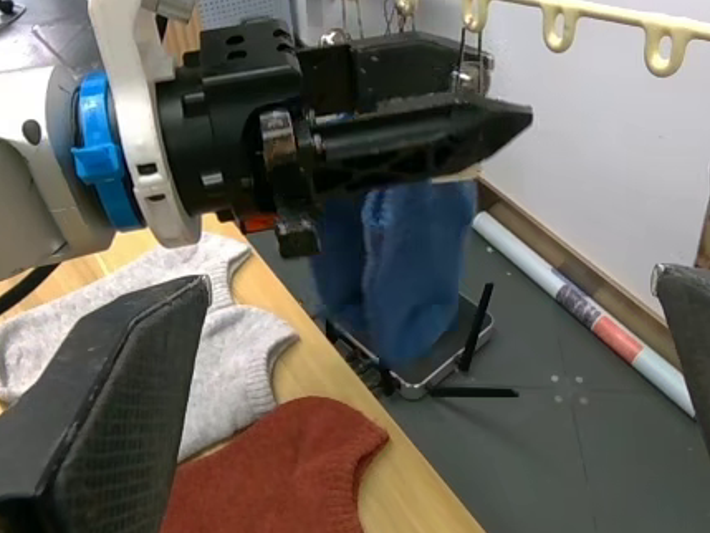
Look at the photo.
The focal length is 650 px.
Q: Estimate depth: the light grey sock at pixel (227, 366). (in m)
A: about 0.418 m
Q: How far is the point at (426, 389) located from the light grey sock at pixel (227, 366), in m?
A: about 0.702 m
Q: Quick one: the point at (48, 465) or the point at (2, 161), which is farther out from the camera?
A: the point at (2, 161)
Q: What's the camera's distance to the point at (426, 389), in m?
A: about 1.077 m
